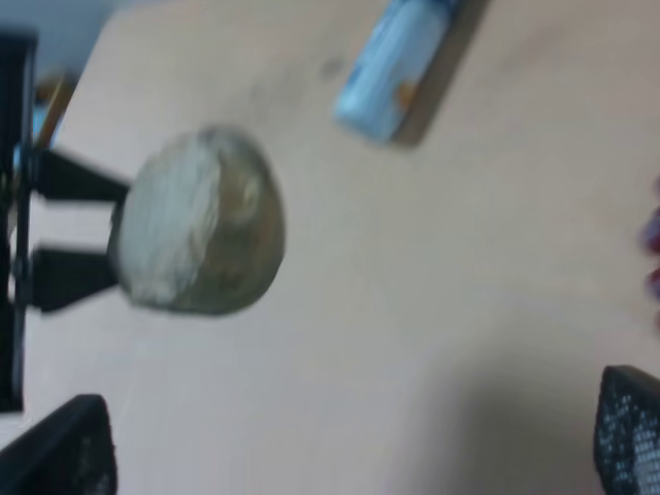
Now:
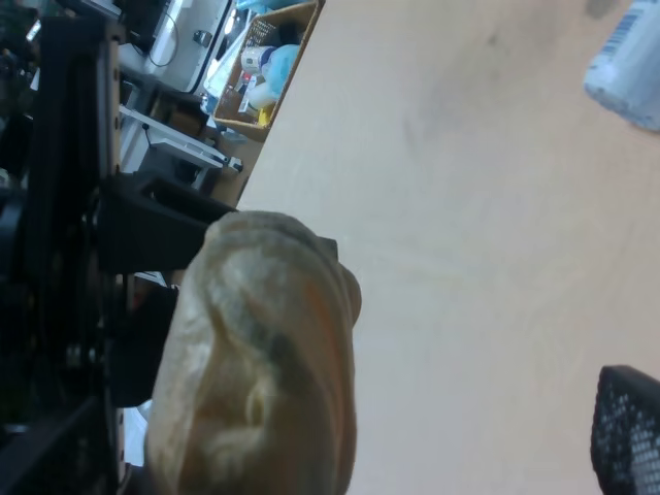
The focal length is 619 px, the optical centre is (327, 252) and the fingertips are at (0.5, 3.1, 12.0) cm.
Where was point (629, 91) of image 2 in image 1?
[365, 110]
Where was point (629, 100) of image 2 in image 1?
[365, 117]
